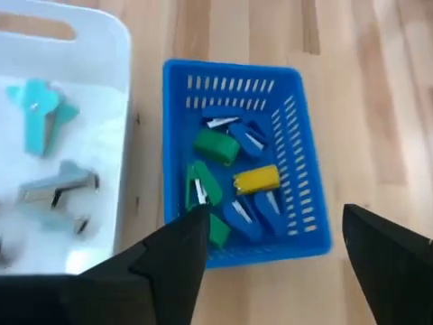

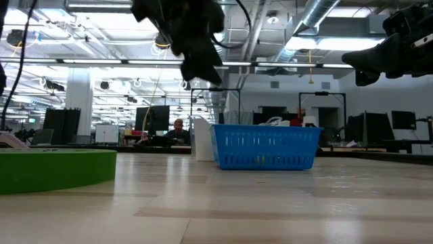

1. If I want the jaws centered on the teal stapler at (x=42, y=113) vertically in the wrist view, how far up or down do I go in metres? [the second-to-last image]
up by 0.020
